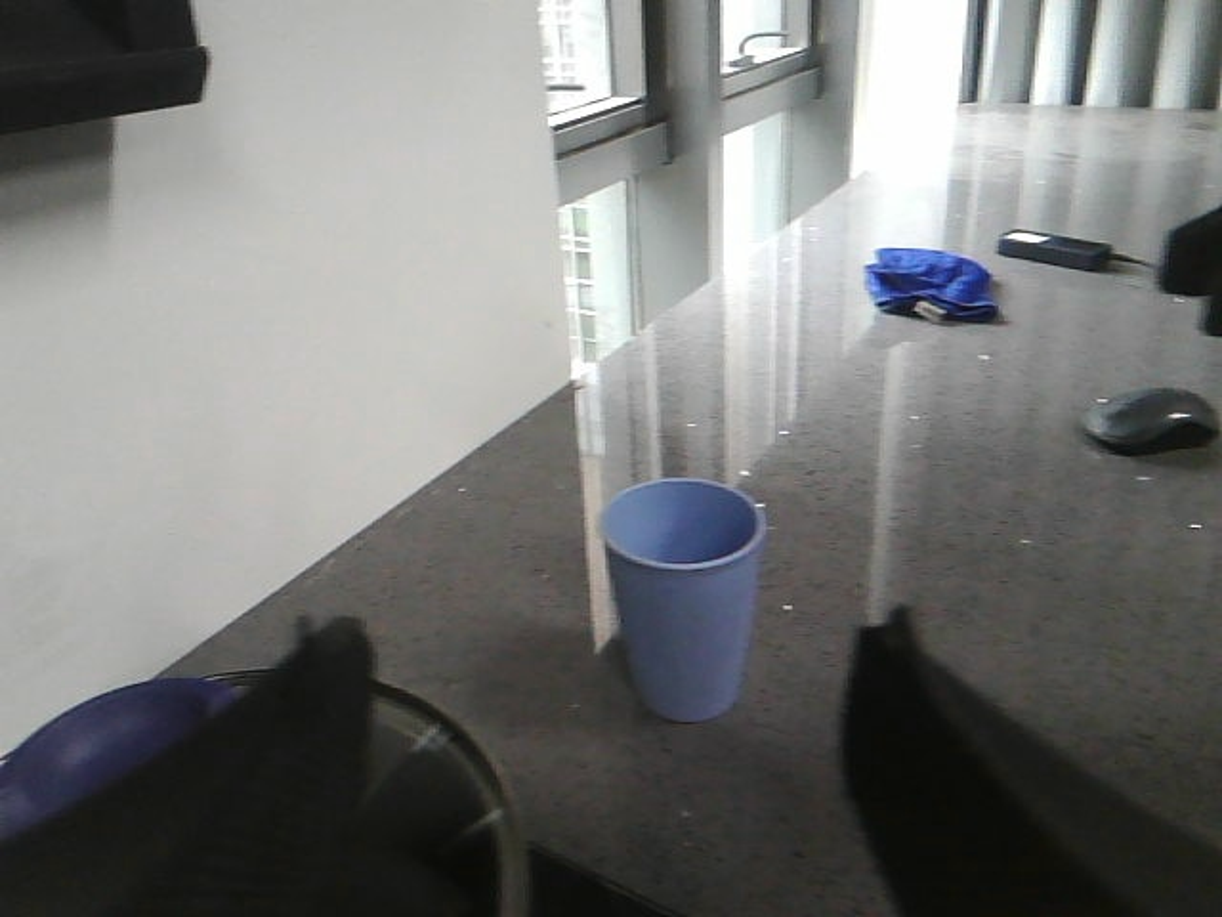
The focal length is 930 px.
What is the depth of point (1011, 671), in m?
0.510
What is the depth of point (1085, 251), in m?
1.116
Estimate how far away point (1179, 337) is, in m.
0.920
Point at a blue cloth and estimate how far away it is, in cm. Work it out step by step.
Position in the image: (930, 285)
Endpoints: (865, 282), (992, 288)
Size in the image = sqrt((992 - 865)^2 + (288 - 282)^2) = 127 px
Actual size ≈ 14.2 cm
Depth = focal length * actual size / size in the image = 930 * 14.2 / 127 = 104.0 cm
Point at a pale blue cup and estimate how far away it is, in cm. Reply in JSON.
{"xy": [682, 595], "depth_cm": 43.1}
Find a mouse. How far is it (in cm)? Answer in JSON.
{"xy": [1150, 419], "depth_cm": 71.1}
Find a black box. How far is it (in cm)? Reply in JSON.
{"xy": [1054, 247], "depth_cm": 113.5}
